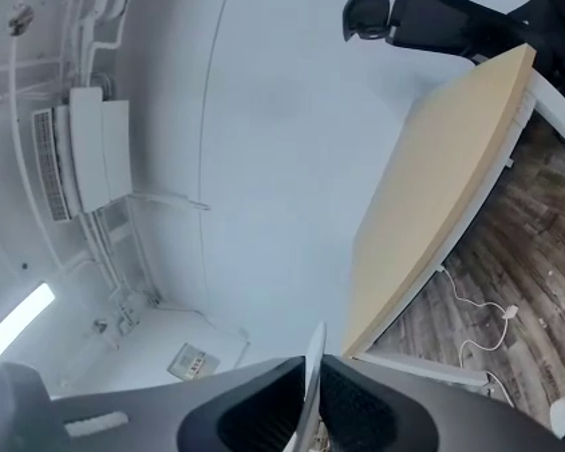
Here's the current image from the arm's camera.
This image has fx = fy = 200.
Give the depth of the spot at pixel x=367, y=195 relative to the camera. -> About 4.4 ft
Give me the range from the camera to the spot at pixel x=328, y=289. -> About 5.9 ft
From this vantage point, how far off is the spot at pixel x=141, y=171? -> About 6.9 ft
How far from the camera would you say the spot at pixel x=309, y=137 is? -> About 4.4 ft
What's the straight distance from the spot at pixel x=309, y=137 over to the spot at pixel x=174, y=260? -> About 7.3 ft
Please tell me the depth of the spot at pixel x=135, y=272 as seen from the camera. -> About 8.9 ft
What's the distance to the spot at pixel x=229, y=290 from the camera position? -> About 7.8 ft
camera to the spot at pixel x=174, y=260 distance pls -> About 8.3 ft
